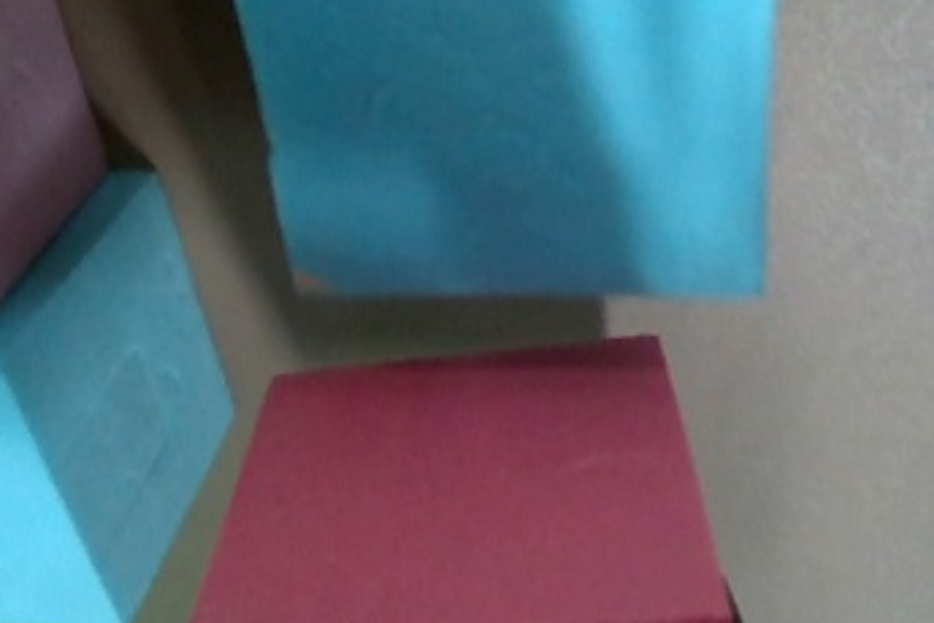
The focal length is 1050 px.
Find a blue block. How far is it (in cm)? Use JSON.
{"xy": [504, 4], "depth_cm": 11.2}
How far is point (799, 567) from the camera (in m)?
0.24
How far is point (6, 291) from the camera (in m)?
0.16
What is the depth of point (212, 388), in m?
0.21
